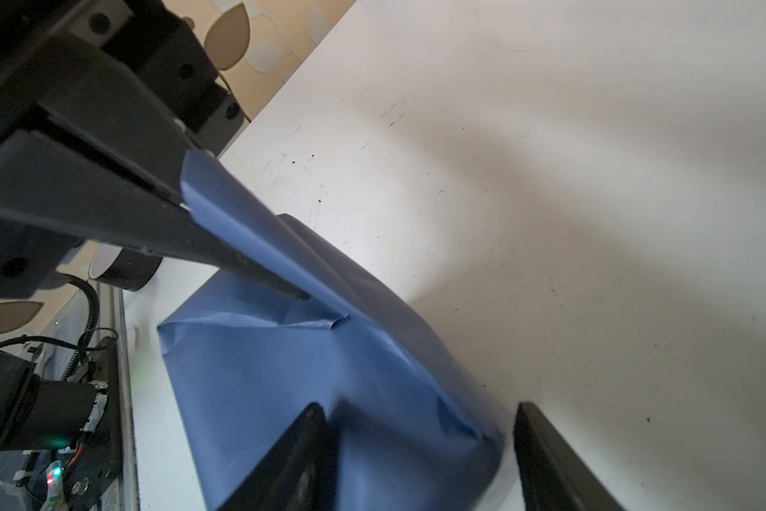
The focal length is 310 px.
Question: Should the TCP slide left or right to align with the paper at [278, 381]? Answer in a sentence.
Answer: The answer is left.

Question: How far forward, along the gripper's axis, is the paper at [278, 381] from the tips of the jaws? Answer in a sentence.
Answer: The paper at [278, 381] is 15 millimeters ahead.

